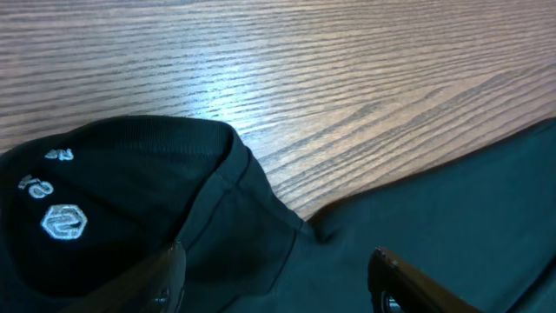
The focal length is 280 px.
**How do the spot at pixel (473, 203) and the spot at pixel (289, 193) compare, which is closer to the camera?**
Should be the spot at pixel (289, 193).

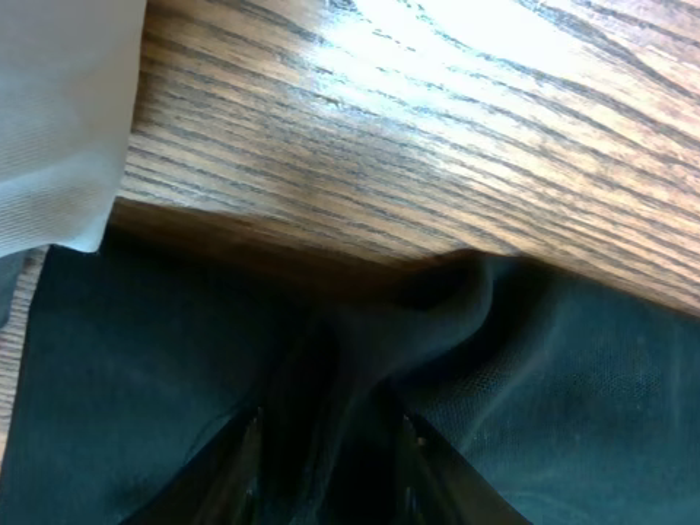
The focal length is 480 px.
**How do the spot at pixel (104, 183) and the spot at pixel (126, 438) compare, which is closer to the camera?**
Should be the spot at pixel (104, 183).

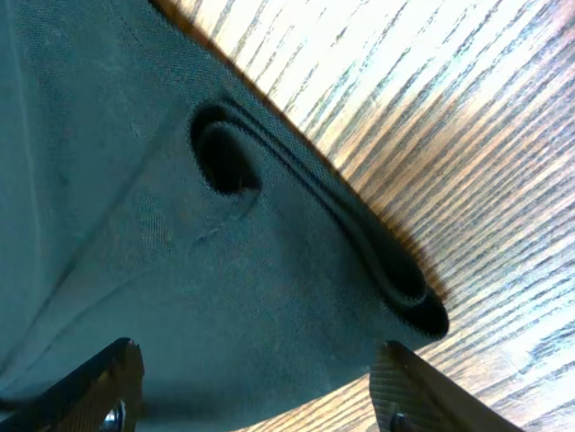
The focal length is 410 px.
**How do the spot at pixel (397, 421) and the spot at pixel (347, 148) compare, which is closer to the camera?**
Should be the spot at pixel (397, 421).

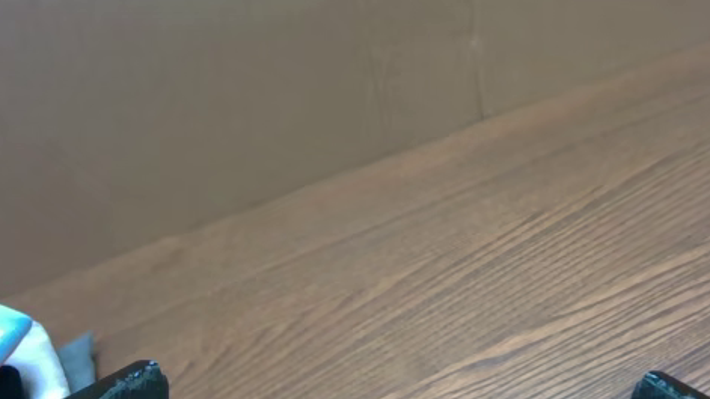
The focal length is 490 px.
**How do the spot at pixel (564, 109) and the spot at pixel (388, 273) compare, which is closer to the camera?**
Should be the spot at pixel (388, 273).

